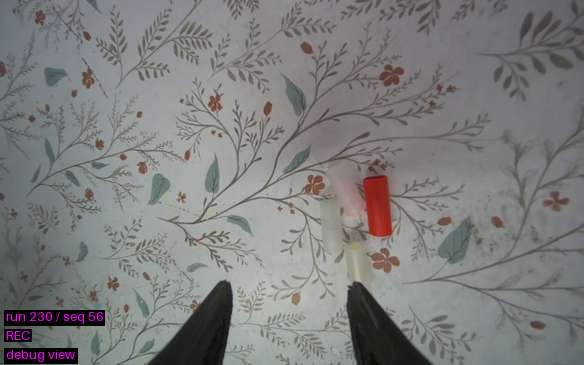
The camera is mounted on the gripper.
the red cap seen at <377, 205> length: 1.6 inches.
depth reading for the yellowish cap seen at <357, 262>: 6.3 inches.
